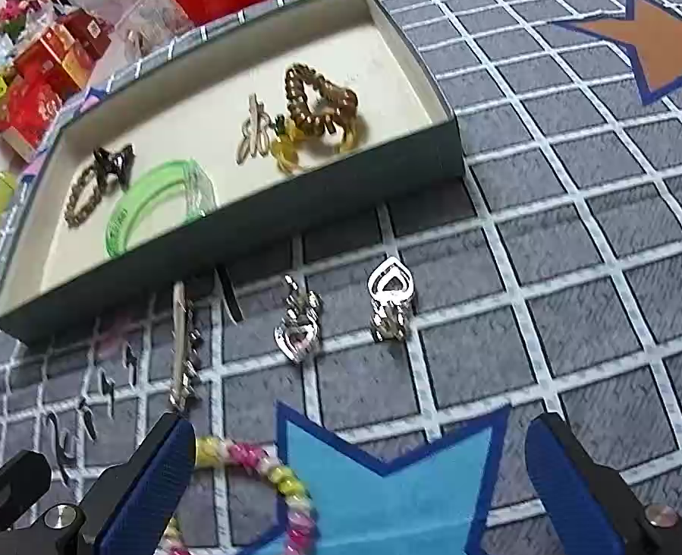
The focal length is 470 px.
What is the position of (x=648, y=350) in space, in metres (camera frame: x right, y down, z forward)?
(0.111, 0.026, 0.142)

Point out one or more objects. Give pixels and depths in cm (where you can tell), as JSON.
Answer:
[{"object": "green bangle", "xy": [157, 209]}, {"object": "shallow tray", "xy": [234, 241], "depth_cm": 21.9}]

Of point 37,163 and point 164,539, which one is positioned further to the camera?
point 37,163

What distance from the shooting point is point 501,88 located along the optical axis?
0.239 meters

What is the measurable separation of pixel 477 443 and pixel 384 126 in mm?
173

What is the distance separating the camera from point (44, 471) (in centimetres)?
14.3

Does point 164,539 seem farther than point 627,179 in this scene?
No

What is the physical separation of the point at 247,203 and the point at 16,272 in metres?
0.197

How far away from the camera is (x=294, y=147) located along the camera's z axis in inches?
10.10

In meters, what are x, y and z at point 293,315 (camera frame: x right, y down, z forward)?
(-0.020, 0.016, 0.198)

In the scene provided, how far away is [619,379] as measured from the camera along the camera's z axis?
140 mm

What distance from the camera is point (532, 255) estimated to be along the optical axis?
0.585ft

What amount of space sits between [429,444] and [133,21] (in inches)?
34.47

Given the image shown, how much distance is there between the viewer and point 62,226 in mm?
316

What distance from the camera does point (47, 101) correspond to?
195.4cm

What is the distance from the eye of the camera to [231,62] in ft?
1.112

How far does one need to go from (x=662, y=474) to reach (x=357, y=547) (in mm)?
108

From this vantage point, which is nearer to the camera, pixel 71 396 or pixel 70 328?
pixel 71 396
